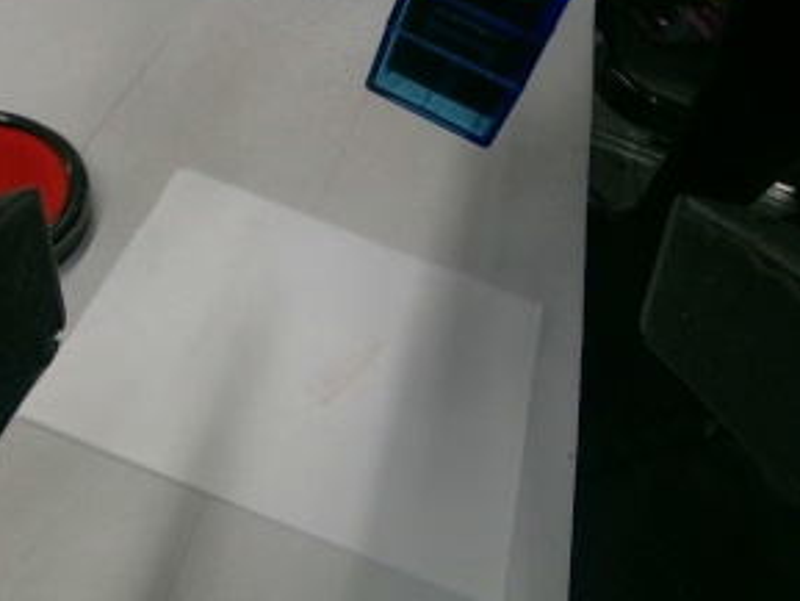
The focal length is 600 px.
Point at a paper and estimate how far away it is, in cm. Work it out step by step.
Pixel: (289, 366)
Opposite edges: (99, 289), (518, 457)
Size in pixels = √((518 − 99)² + (457 − 289)²) = 451 px
Physical size ≈ 14.7 cm
Depth = focal length × physical size ÷ size in pixels = 600 × 14.7 ÷ 451 = 19.6 cm
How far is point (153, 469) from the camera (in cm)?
17.0
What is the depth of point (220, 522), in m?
0.167
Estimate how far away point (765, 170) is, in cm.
39.4
